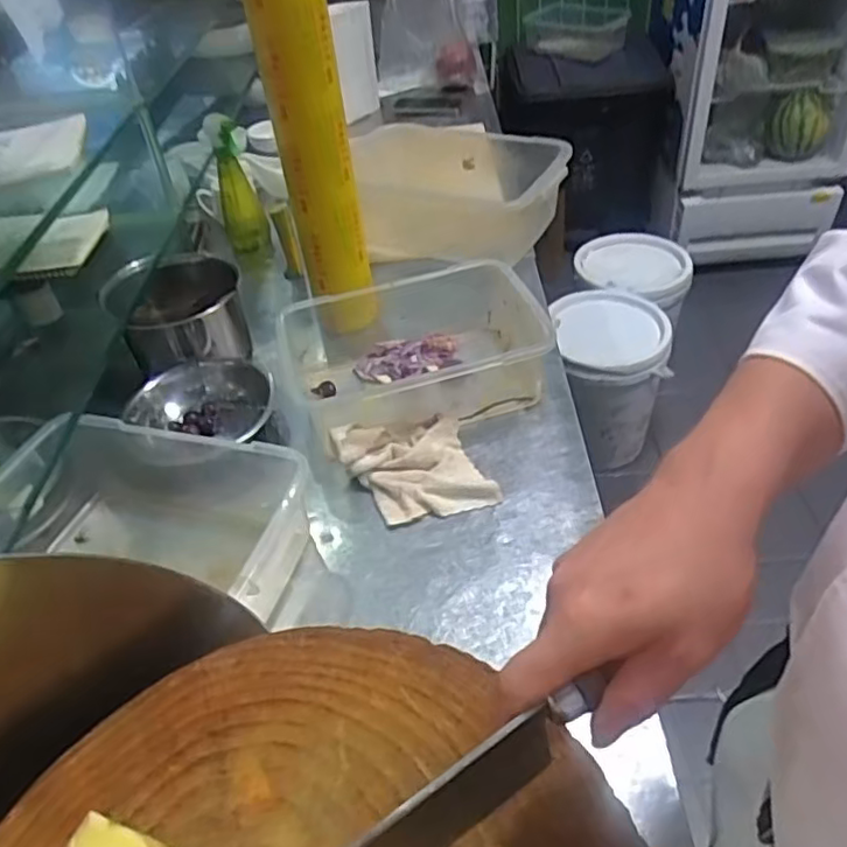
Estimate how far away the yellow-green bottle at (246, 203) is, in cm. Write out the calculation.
Endpoints: (216, 127), (260, 267)
True size ≈ 24.8 cm
Size in the image = √((260 − 216)² + (267 − 127)²) = 147 px
Focal length ≈ 690 px
Distance = focal length × true size ÷ size in the image = 690 × 24.8 ÷ 147 = 116.4 cm
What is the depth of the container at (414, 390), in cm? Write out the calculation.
Endpoints: (285, 385), (550, 319)
True size ≈ 34.3 cm
Size in the image = √((550 − 285)² + (385 − 319)²) = 273 px
Distance = focal length × true size ÷ size in the image = 690 × 34.3 ÷ 273 = 86.7 cm
